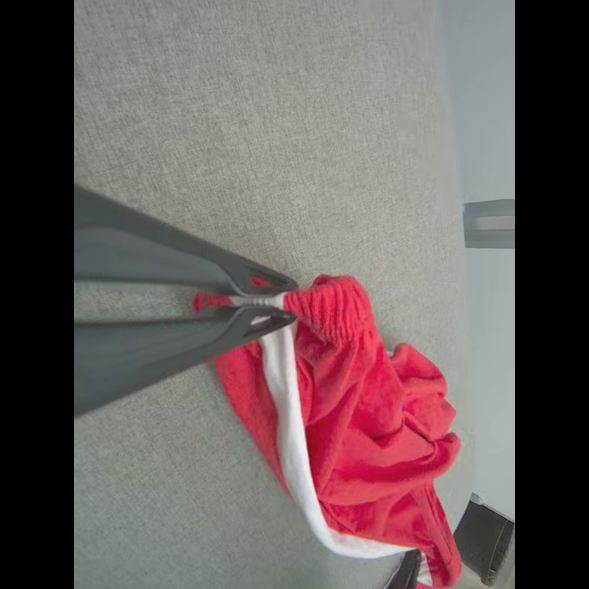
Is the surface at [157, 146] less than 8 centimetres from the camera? no
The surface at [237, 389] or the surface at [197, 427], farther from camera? the surface at [197, 427]
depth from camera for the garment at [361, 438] roughly 16.4 centimetres
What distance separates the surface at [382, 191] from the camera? roughly 23.2 centimetres
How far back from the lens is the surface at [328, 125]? roughly 19.3 centimetres
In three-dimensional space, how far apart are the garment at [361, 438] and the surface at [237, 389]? roughly 7.6 centimetres
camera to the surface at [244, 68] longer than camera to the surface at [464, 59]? no
